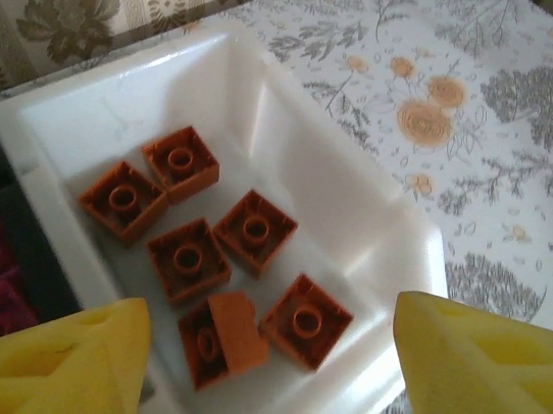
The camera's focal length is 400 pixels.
Which way should the gripper move sideways to get away from the diamond-turned brown-orange lego at 307,321, left or right?
Options: right | left
left
Assuming the camera doesn't move, which way should the white tray at 364,243 be pushed sideways so it sits in the horizontal centre of the image?
Options: left | right
left
If the gripper has to reach the diamond-turned brown-orange lego at 307,321, which way should it move vertically in the image, up or down?
Options: up | down
down
Does the white tray at 364,243 need to move down or up in the image so that it reaches the diamond-turned brown-orange lego at 307,321?
Options: up | down
down
Would advancing the gripper 10 centimetres along its pointing direction leave the fingertips short of the point level with the white tray at 364,243?
Options: No | Yes
No
If the gripper were moved 10 centimetres forward, would its fingertips stop short of the diamond-turned brown-orange lego at 307,321?
Options: Yes | No
No
